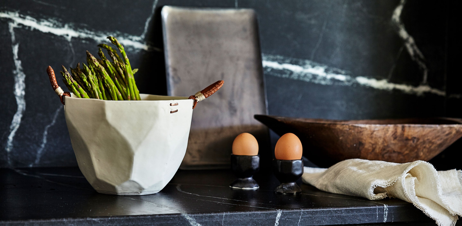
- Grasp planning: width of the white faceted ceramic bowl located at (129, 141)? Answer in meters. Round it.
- Around 0.16 m.
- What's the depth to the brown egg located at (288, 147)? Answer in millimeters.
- Around 786 mm.
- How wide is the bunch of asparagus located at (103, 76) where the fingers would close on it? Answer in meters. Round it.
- Around 0.11 m.
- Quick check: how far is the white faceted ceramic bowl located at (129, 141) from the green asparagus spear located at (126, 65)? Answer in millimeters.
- Around 138 mm.
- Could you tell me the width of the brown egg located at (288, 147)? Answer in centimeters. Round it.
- Around 4 cm.
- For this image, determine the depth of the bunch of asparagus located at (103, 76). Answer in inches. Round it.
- Around 31 in.
